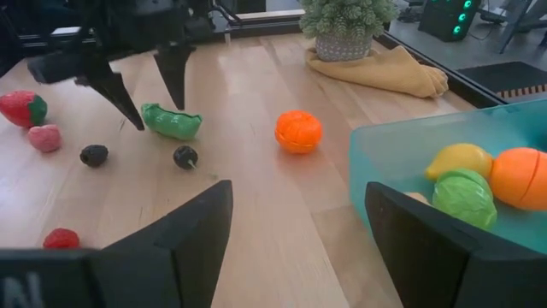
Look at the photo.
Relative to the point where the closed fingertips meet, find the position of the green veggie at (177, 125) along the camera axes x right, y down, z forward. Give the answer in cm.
(-12.1, -4.8, 21.1)

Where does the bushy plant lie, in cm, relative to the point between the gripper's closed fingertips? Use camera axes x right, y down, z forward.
(10.4, -20.9, 28.6)

